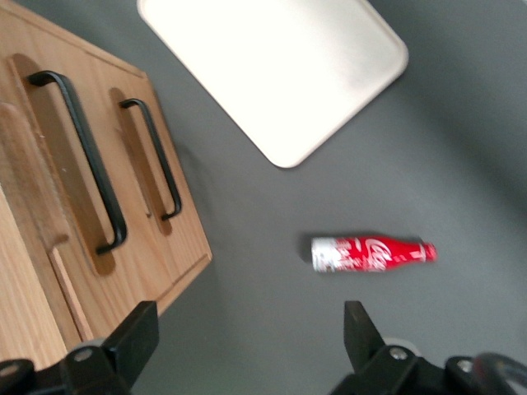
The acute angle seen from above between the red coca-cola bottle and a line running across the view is 4 deg.
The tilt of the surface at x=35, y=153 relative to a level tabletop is 83 deg.
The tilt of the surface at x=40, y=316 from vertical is 89 deg.
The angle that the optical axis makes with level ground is 78 deg.
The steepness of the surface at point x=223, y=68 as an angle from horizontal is 1 deg.
